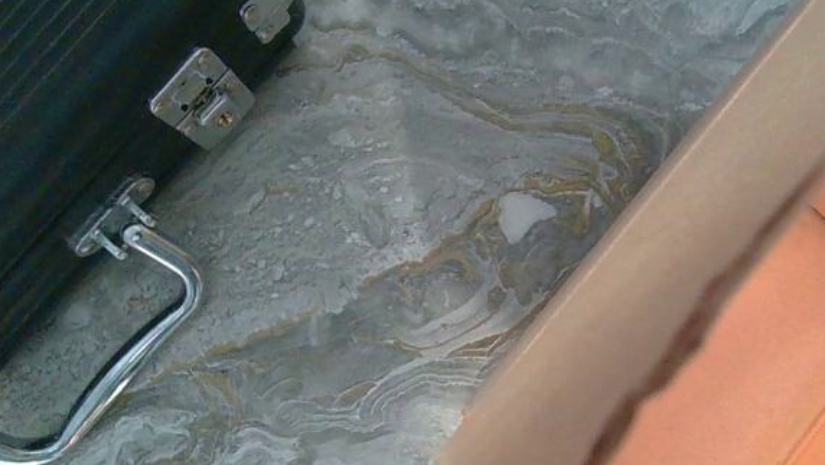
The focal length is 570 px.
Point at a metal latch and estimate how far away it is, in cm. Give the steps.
Location: (202, 100)
Edges: (177, 129), (231, 69)
Span in the image = sqrt((231 - 177)^2 + (129 - 69)^2) = 81 px
Actual span ≈ 2.7 cm
Distance from the camera = focal length * actual span / span in the image = 570 * 2.7 / 81 = 19.0 cm
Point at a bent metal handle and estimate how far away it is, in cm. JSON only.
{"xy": [10, 452], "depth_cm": 20.5}
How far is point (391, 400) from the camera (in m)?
0.218
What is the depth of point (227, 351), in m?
0.220
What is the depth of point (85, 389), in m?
0.212
